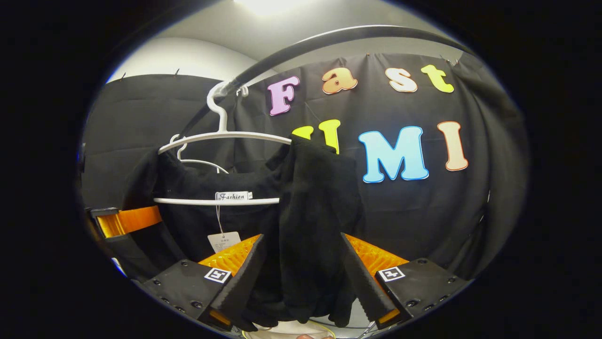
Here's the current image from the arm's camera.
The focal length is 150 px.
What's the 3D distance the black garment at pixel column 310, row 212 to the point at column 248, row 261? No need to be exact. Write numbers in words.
Ninety-seven millimetres

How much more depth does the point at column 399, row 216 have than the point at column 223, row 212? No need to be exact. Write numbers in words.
Four hundred forty-eight millimetres

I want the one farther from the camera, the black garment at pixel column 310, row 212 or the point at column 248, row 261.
The black garment at pixel column 310, row 212

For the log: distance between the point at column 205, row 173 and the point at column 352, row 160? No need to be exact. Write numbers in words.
Two hundred twenty-two millimetres

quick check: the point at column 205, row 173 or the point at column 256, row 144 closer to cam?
The point at column 205, row 173

